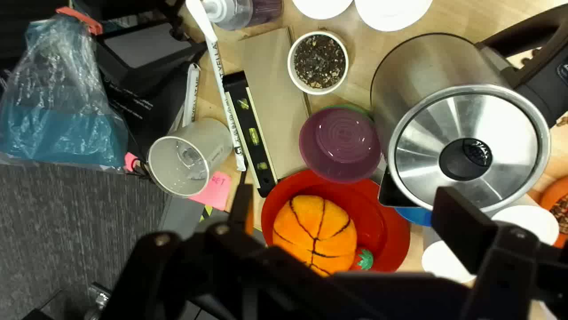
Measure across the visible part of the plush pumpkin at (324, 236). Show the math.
Actual span ~ 13.6 cm
Opposite edges: (282, 208), (354, 256)
Span in pixels = sqrt((354 - 282)**2 + (256 - 208)**2) = 87 px
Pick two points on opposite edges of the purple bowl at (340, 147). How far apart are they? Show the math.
Actual span ~ 11.1 cm
Opposite edges: (340, 108), (340, 182)
Span in pixels = 182 - 108 = 74 px
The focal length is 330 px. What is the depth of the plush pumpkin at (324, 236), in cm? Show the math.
Distance = focal length * actual span / span in pixels = 330 * 13.6 / 87 = 51.6 cm
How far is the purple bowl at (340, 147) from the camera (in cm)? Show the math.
Distance = focal length * actual span / span in pixels = 330 * 11.1 / 74 = 49.5 cm
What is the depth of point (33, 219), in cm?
227.3
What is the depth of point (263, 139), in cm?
53.5
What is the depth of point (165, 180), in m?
0.497
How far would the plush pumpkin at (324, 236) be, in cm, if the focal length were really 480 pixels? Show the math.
Distance = focal length * actual span / span in pixels = 480 * 13.6 / 87 = 75.0 cm
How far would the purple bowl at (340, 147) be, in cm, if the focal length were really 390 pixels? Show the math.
Distance = focal length * actual span / span in pixels = 390 * 11.1 / 74 = 58.5 cm
